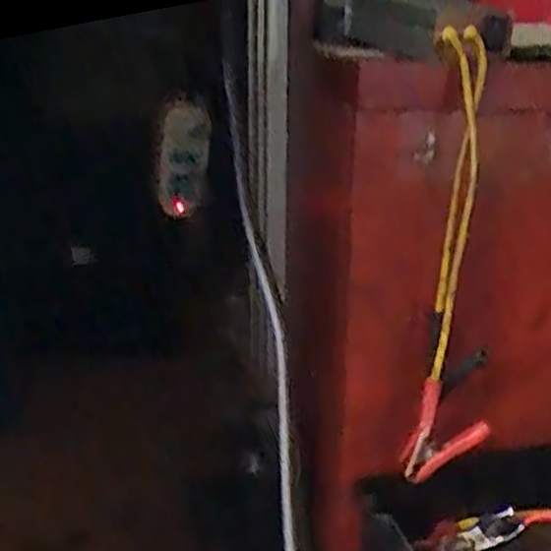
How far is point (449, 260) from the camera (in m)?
0.611
